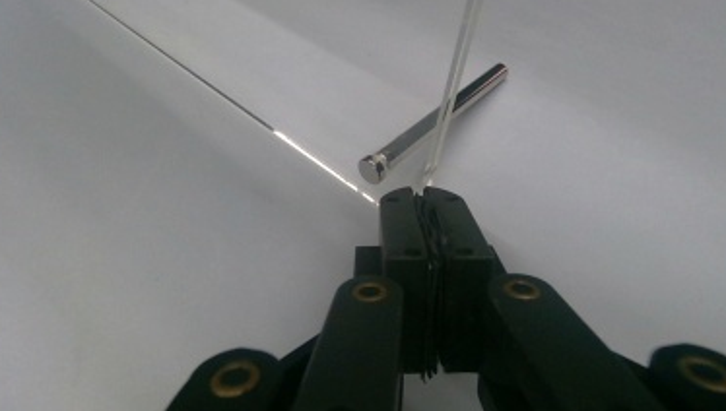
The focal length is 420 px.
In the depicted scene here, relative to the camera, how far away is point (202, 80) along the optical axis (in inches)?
6.02

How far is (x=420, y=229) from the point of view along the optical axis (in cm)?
8.2

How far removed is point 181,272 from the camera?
11.7cm

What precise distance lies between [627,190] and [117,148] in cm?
16.1

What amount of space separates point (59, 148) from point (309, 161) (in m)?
0.084

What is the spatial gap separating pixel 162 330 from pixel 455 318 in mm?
76

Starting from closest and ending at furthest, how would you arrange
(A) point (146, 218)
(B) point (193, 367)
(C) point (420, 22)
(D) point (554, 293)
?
(D) point (554, 293), (B) point (193, 367), (A) point (146, 218), (C) point (420, 22)

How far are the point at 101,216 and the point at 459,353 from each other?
0.110m

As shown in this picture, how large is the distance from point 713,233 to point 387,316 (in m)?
0.107

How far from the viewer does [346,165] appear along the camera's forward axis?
0.132m

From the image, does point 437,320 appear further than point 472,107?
No

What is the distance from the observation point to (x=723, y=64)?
145mm

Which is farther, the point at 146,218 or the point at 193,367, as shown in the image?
the point at 146,218

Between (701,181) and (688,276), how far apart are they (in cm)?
3.4

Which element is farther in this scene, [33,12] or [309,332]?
[33,12]

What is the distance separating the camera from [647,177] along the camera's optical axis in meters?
0.124

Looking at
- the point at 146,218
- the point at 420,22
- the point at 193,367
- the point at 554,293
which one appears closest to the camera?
the point at 554,293

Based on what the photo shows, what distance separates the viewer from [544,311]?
6.4 cm

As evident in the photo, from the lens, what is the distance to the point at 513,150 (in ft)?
0.431

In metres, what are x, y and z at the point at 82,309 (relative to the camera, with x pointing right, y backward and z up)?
(-0.073, -0.114, -0.027)

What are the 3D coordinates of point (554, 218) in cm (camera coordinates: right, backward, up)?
(5.5, -11.9, -0.4)

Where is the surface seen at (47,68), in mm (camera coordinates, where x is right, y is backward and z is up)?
(-118, -162, 52)

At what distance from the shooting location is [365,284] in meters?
0.072
